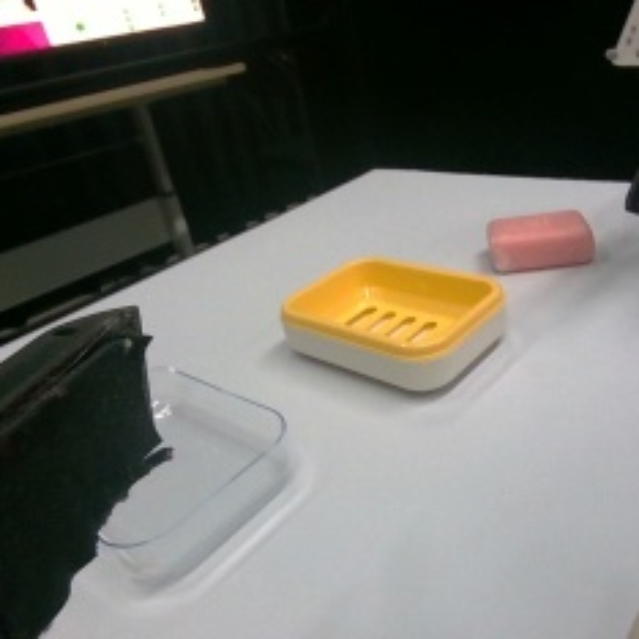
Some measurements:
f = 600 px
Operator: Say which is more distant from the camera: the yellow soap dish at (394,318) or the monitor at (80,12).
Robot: The monitor.
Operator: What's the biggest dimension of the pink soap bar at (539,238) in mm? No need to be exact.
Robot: About 78 millimeters.
